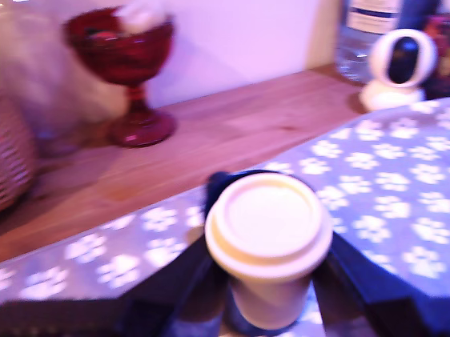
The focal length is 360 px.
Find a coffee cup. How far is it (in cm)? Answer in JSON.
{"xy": [269, 229], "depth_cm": 9.8}
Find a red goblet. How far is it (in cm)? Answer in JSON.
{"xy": [125, 60], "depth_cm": 41.3}
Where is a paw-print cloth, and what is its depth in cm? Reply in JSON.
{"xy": [409, 178], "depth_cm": 41.3}
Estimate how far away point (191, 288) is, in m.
0.081
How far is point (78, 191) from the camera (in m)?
0.407
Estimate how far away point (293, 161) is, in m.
0.442
